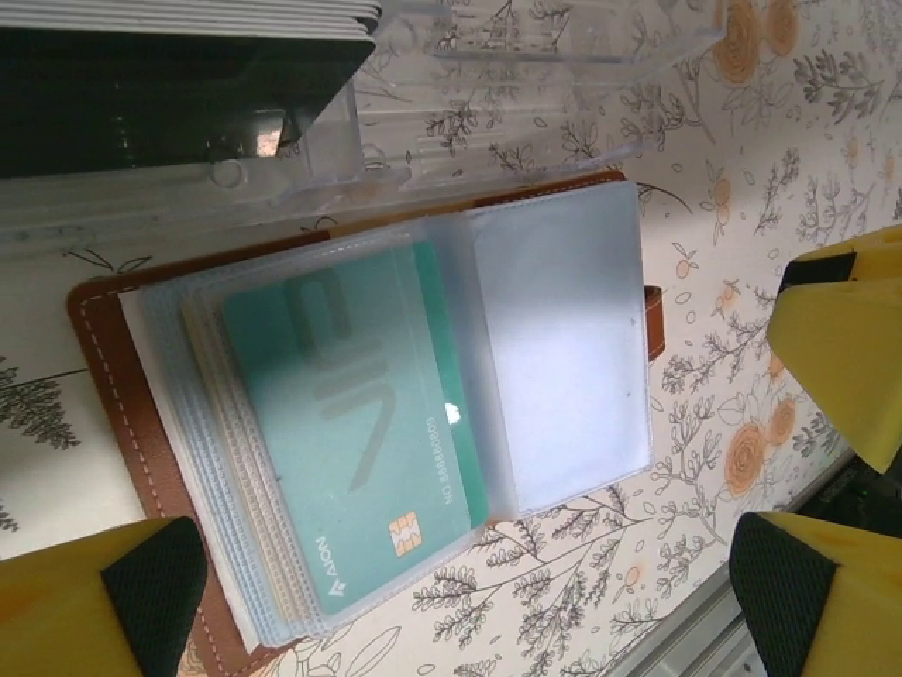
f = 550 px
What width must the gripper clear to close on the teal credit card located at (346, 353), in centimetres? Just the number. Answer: 5.4
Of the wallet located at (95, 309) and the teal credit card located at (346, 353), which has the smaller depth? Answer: wallet
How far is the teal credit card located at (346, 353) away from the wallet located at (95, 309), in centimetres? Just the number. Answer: 5.3
